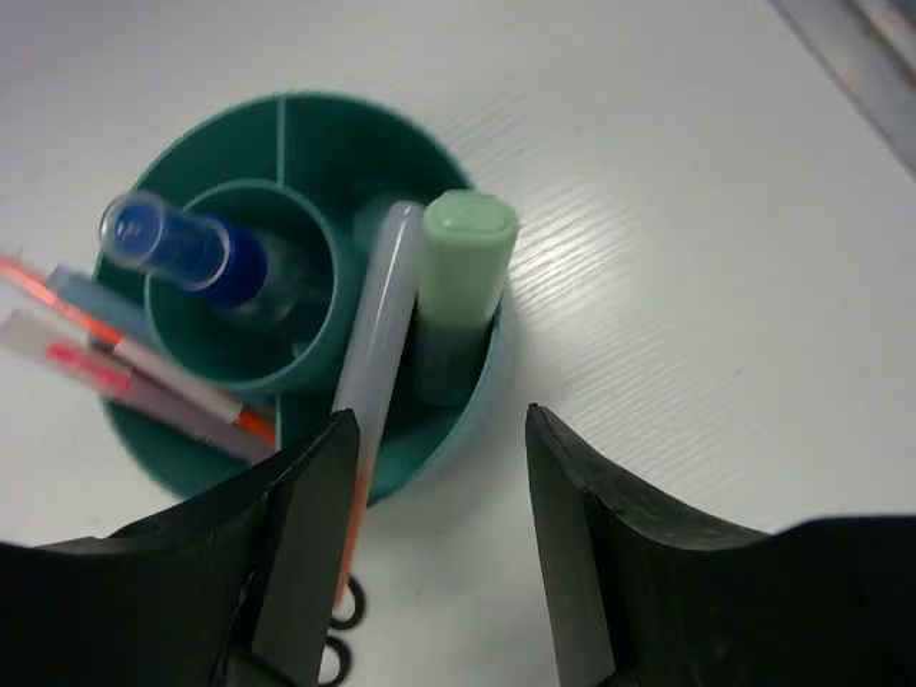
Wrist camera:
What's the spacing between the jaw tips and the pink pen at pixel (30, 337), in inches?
About 5.4 in from the pink pen at pixel (30, 337).
